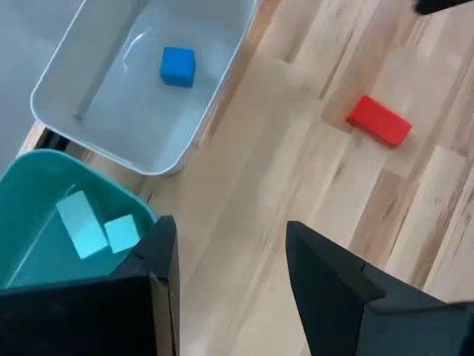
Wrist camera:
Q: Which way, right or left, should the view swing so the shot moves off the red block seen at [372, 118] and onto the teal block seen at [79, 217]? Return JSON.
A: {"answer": "left"}
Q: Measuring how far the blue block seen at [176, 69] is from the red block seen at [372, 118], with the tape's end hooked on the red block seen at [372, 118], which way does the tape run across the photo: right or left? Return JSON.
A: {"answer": "left"}
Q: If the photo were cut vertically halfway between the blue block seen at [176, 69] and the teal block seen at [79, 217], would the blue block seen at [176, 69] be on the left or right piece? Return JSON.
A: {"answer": "right"}
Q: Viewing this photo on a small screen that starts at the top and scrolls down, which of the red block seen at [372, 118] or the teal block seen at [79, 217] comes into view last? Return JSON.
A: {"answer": "the teal block"}
